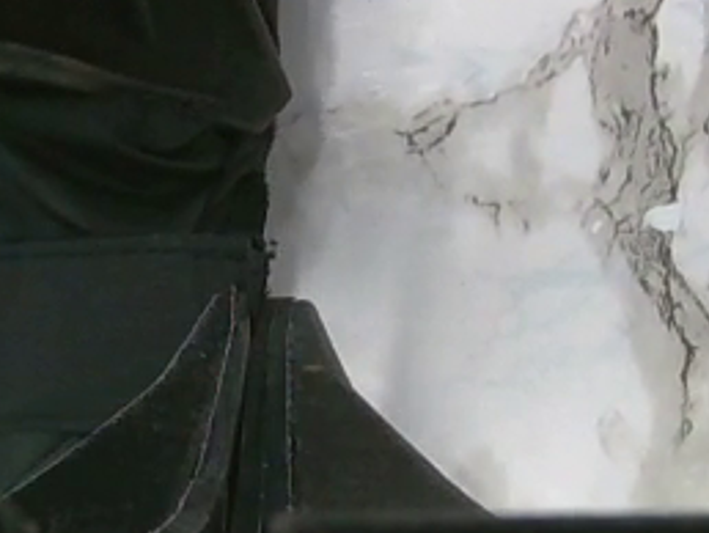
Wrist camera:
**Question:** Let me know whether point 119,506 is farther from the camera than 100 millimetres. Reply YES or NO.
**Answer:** NO

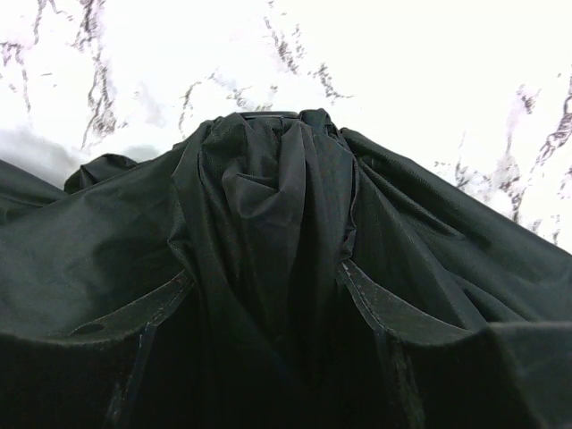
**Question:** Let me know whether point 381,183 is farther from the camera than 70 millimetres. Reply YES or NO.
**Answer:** YES

